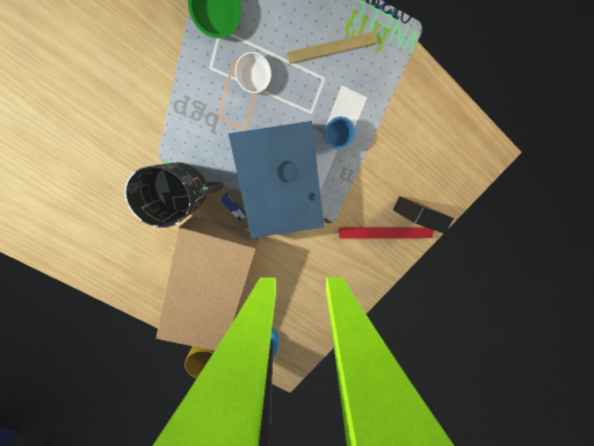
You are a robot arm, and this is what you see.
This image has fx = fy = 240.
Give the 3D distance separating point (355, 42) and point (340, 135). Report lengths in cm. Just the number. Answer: 13
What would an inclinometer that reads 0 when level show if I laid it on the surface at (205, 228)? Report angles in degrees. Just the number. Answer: 89
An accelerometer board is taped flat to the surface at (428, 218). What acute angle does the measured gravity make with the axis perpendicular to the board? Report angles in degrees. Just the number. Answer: 0
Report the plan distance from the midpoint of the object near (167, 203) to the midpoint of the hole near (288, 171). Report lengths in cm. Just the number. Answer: 18
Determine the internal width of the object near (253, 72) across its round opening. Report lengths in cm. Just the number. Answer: 5
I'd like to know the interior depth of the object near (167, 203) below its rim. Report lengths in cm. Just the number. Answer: 8
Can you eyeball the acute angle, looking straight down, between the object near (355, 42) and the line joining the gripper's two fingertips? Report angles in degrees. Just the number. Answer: 11
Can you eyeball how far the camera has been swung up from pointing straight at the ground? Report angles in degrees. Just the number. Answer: 19
